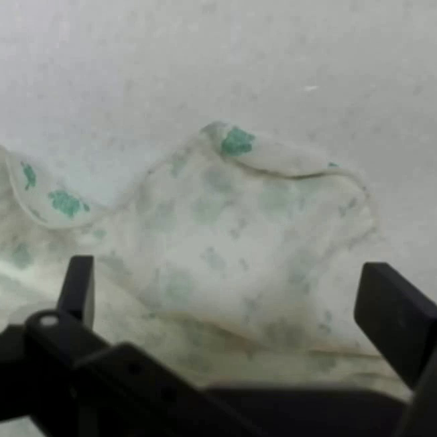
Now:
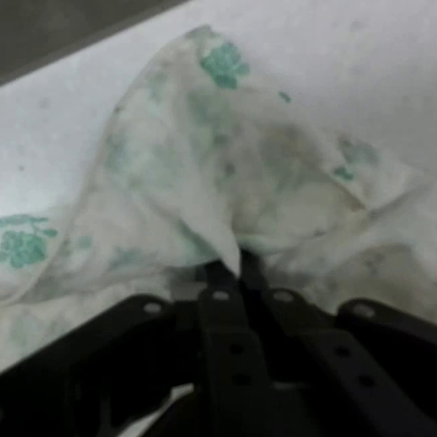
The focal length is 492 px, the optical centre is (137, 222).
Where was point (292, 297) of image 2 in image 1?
on the gripper
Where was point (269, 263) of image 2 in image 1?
moved
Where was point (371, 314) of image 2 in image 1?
on the gripper
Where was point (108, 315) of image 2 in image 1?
on the gripper
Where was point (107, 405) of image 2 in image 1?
on the gripper
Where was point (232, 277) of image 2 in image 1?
on the gripper
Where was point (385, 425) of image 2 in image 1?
on the gripper
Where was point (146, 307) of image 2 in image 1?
on the gripper
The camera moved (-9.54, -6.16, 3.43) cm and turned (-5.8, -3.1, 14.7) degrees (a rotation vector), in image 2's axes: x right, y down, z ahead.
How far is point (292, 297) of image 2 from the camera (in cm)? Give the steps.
In image 1: it moves with the camera, so can't triangulate
Depth by eye ≈ 12.8 cm
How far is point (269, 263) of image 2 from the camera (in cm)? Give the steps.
In image 1: it moved, so can't triangulate
Depth by eye ≈ 15.1 cm
